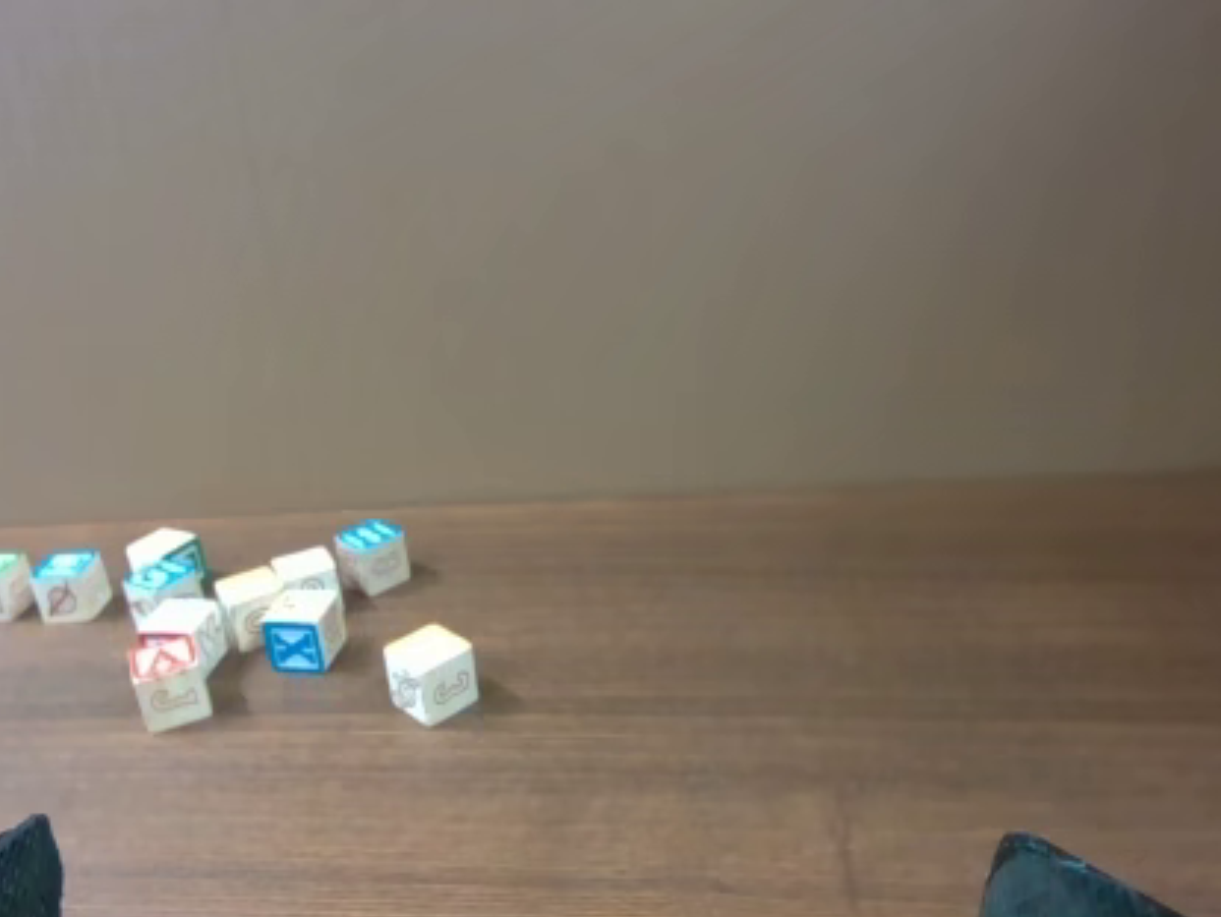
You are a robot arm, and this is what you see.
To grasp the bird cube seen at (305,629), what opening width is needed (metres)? 0.04 metres
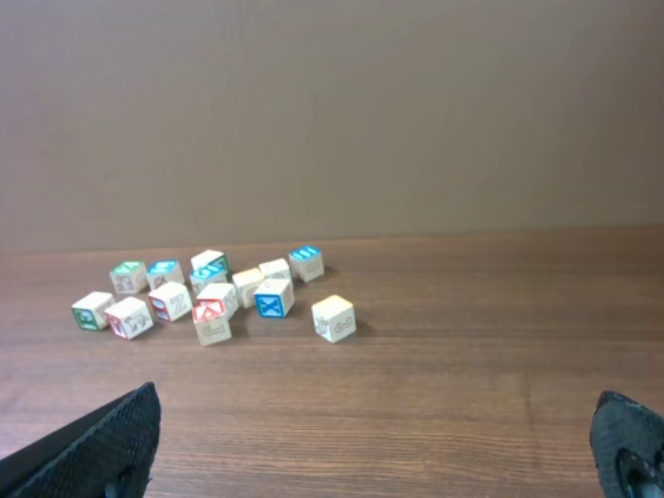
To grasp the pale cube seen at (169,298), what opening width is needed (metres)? 0.04 metres
